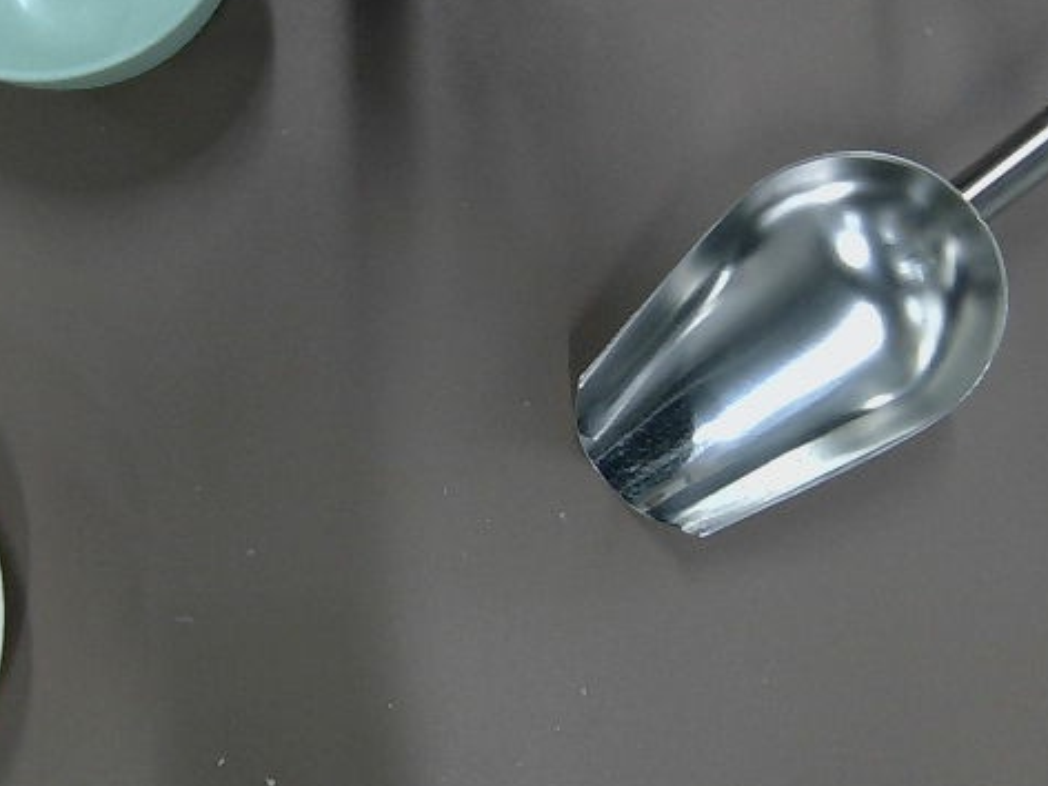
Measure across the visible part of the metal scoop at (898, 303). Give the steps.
Physical span ≈ 9.4 cm
Opposite edges: (825, 155), (952, 410)
Apparent span = √((952 − 825)² + (410 − 155)²) = 285 px
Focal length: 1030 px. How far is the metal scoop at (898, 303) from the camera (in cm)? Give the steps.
Distance = focal length × physical span ÷ apparent span = 1030 × 9.4 ÷ 285 = 34.0 cm
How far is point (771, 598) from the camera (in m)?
0.370
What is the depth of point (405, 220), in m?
0.382
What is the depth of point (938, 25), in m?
0.381
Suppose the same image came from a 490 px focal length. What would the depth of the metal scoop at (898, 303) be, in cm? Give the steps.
Distance = focal length × physical span ÷ apparent span = 490 × 9.4 ÷ 285 = 16.2 cm
